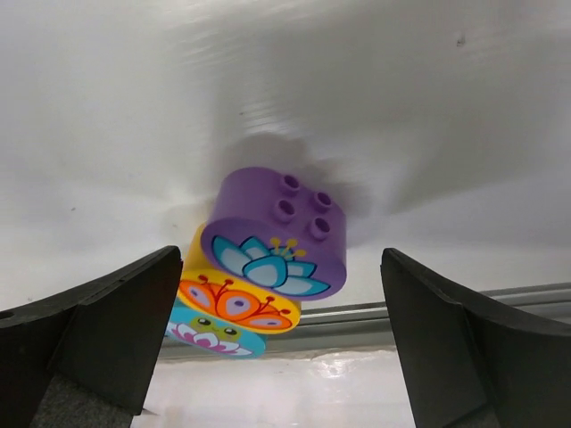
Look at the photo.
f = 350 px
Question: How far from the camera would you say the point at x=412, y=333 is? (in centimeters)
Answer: Close to 11.1 centimeters.

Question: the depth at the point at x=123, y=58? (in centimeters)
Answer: The point at x=123, y=58 sits about 12.6 centimeters away.

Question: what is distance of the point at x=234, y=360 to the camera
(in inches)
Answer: 10.4 inches or so.

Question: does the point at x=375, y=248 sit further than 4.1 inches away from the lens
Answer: Yes

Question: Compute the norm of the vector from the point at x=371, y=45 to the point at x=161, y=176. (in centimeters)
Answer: 10.5 centimeters

